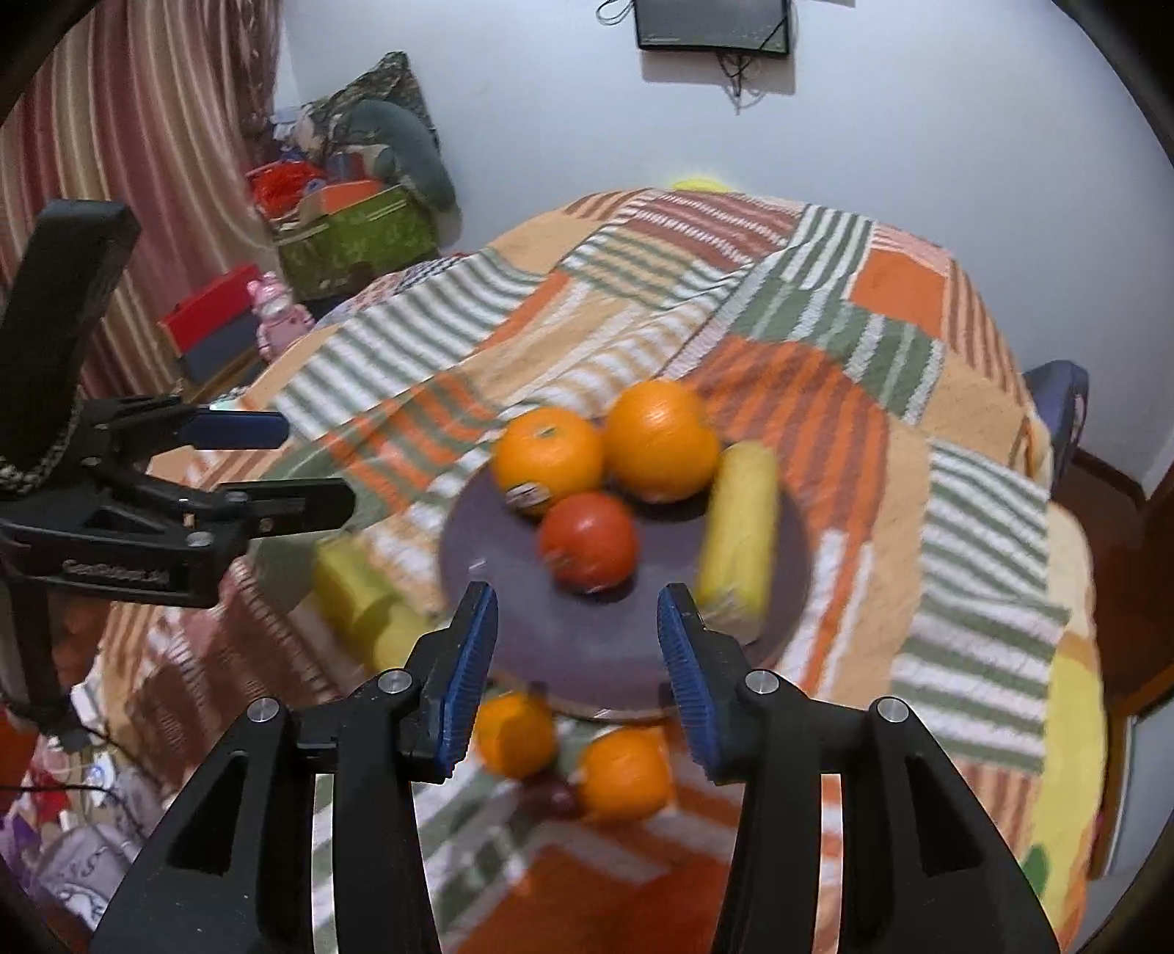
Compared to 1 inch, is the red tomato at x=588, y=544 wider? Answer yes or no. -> Yes.
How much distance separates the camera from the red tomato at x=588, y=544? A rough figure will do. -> I'd say 8 inches.
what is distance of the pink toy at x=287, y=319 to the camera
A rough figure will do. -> About 31 inches.
